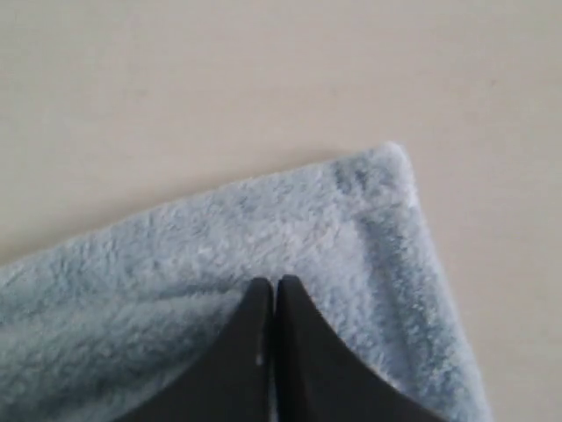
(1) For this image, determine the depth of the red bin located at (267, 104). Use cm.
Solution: I don't see any red bin in this image.
(2) What's the camera depth reading for the surface at (444, 124) in cm?
Solution: Roughly 15.4 centimetres.
(3) Quick one: depth of the surface at (549, 12) in cm?
Solution: Roughly 17.1 centimetres.
